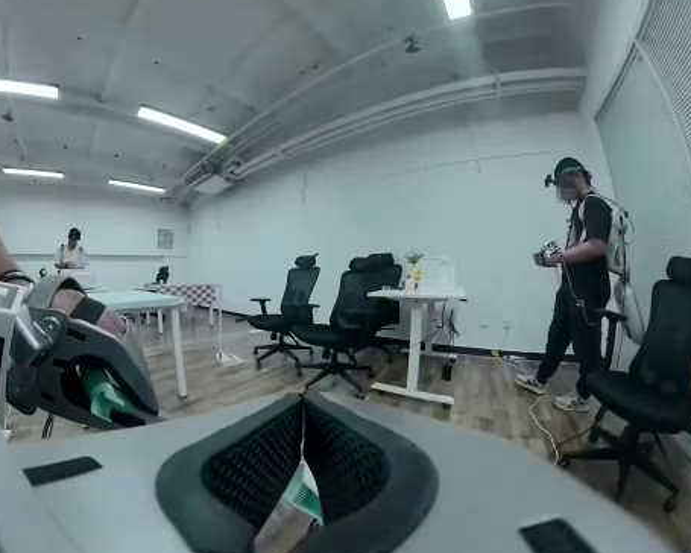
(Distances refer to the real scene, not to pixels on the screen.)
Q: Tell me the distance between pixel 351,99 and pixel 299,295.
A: 2.91 meters
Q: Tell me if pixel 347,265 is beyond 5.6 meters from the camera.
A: nope
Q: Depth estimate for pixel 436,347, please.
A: 2.55 meters
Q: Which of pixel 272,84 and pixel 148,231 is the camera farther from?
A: pixel 148,231
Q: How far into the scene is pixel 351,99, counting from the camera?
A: 2.91 meters
